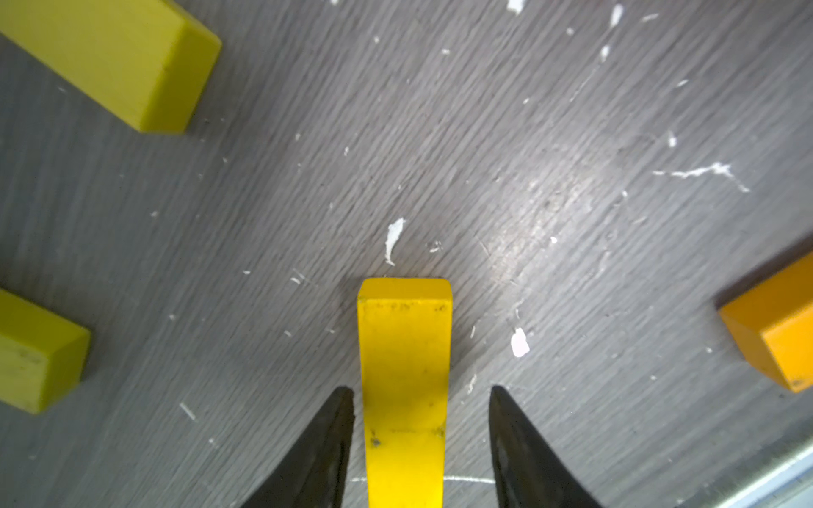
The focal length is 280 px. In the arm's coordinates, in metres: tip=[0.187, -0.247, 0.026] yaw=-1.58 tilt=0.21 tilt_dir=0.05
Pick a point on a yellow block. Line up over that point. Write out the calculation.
Yellow block: at (405, 307)
Spot straight below the gripper: (413, 404)
Offset right in the image ≈ -0.002 m
Offset up in the image ≈ 0.034 m
Image right, in the arm's axes = (cos(yaw), sin(yaw)) = (cos(-1.58), sin(-1.58)) = (-0.009, -1.000)
Image up, in the arm's axes = (-sin(yaw), cos(yaw)) = (1.000, -0.009)
Move = offset right * image right + offset up * image up = -0.002 * (-0.009, -1.000) + 0.034 * (1.000, -0.009) = (0.034, 0.002) m
Target = tip + move = (0.187, -0.247) + (0.034, 0.002) = (0.221, -0.245) m
Distance to move = sqrt(0.034^2 + 0.002^2) = 0.034 m
Already lined up (within 0.02 m)? 0.034 >= 0.02, so no
